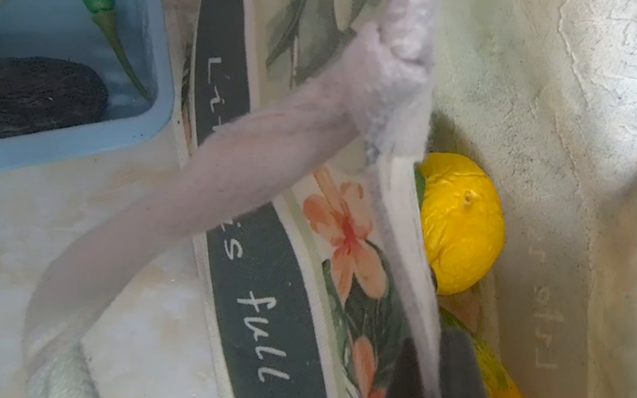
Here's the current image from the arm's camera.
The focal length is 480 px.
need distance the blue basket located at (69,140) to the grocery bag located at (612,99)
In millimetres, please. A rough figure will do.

232 mm

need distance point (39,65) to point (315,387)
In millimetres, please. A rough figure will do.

197 mm

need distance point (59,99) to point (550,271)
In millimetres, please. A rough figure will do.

263 mm

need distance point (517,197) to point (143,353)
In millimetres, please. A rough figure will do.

217 mm

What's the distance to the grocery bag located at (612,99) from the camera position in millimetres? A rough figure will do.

200 mm

